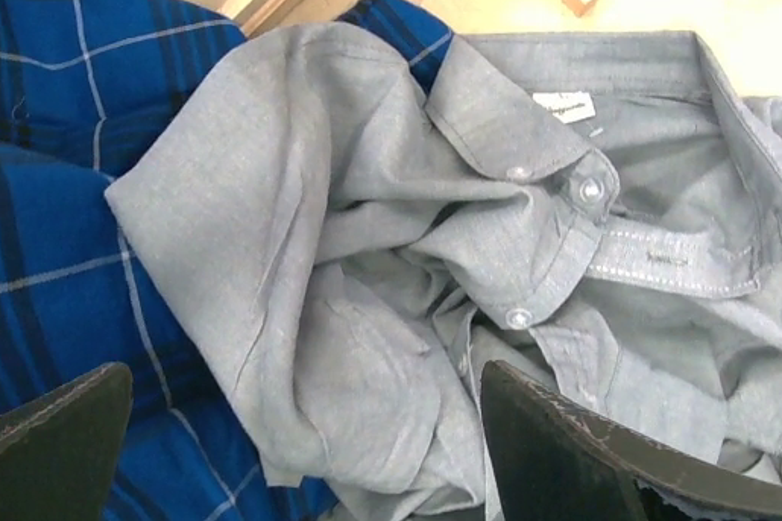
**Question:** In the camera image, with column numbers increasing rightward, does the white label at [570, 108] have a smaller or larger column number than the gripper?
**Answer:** Larger.

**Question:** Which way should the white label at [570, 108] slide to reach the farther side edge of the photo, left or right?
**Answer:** Left.

